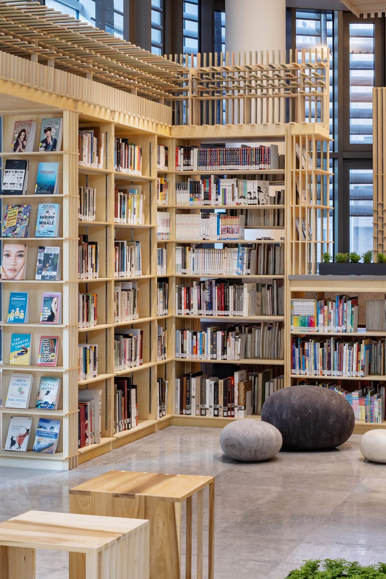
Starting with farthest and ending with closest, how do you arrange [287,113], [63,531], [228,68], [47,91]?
[287,113] → [228,68] → [47,91] → [63,531]

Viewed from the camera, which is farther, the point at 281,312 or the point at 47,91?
the point at 281,312

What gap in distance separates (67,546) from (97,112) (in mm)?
5154

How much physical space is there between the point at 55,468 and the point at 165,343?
2.52m

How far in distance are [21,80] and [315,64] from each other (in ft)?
12.2

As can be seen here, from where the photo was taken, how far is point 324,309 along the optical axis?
9723mm

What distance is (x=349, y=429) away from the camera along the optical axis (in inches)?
349

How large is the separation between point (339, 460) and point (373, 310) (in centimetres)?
177

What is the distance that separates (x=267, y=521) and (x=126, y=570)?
246cm

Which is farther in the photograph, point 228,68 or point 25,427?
point 228,68

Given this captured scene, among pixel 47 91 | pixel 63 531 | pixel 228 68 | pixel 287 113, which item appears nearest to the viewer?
pixel 63 531

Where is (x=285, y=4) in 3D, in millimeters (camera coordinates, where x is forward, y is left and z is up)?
(13340, -1254, 3845)

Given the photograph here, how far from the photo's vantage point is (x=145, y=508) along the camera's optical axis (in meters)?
4.76

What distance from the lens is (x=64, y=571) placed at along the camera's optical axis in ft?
17.9

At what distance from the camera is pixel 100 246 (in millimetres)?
8692

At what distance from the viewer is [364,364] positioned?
9.55m

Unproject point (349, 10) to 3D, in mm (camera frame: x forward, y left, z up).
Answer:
(13690, -2162, 3851)

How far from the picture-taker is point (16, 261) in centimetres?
803

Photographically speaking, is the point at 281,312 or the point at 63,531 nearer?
the point at 63,531

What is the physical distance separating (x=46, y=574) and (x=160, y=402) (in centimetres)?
476

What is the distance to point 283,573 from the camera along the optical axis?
5.32 meters

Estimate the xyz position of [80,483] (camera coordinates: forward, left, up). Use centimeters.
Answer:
(735, 82, -141)

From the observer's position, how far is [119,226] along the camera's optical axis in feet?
29.5
